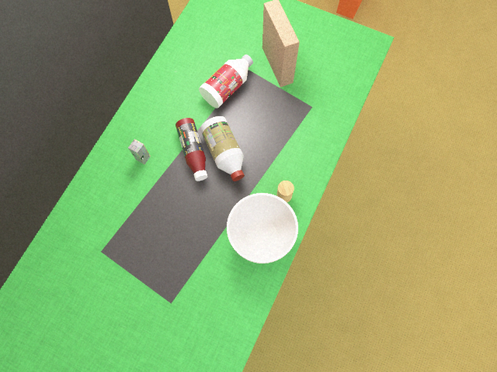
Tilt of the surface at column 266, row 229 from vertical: 90 degrees
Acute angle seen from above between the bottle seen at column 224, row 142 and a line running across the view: 65 degrees
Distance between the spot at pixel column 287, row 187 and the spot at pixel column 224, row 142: 17.8 centimetres
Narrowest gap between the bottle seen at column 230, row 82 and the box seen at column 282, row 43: 4.7 centimetres
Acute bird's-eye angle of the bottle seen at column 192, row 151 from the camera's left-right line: 72 degrees
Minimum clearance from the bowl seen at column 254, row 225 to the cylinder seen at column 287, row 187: 1.6 centimetres
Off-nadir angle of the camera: 19 degrees
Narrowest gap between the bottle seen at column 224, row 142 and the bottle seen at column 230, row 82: 4.2 centimetres
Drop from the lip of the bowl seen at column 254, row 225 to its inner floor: 7.2 centimetres
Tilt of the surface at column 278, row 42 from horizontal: 88 degrees
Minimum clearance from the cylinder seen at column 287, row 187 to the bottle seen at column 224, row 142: 8.4 centimetres
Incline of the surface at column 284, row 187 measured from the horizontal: 0 degrees
